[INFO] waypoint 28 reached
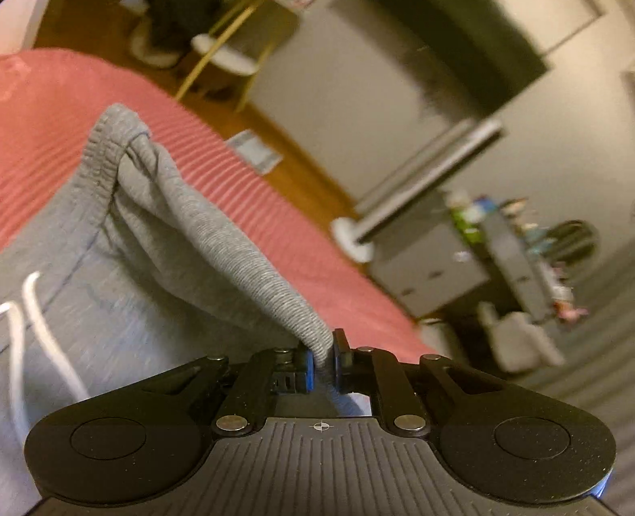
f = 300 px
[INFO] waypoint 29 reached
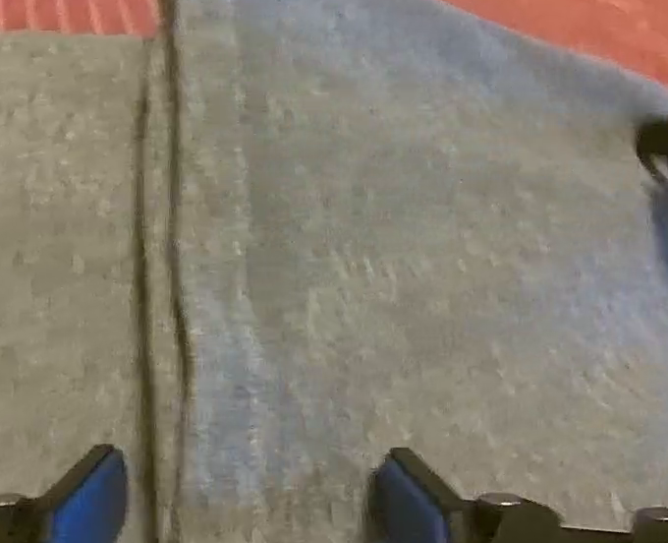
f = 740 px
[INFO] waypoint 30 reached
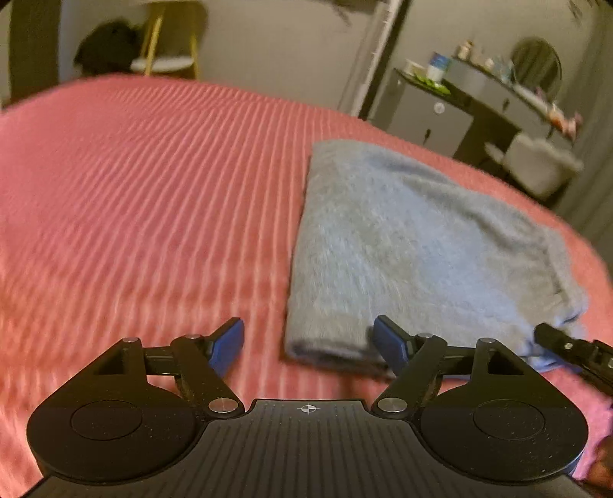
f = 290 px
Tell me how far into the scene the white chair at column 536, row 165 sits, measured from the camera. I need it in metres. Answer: approximately 1.03 meters
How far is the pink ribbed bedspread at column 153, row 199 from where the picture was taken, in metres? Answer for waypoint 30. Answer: approximately 0.24 meters
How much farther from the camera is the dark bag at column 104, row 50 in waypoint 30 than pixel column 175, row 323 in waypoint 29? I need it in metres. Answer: 0.81 meters
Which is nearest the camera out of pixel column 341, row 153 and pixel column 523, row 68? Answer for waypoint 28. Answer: pixel column 523, row 68
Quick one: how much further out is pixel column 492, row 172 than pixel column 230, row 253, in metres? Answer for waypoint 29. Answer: approximately 0.06 meters
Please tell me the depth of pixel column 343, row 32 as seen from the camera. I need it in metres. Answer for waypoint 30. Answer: approximately 1.29 meters
